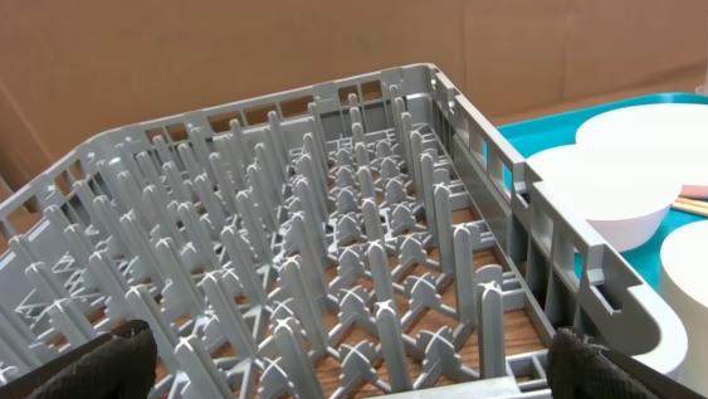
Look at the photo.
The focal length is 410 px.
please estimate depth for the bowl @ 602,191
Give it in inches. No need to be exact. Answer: 14 in
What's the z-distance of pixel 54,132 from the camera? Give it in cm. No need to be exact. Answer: 63 cm
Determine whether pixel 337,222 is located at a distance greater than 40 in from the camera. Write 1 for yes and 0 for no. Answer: 0
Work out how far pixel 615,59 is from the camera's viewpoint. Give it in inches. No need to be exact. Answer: 23 in
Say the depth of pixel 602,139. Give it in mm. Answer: 459 mm
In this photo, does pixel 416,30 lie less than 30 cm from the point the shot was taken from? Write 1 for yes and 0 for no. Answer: 0
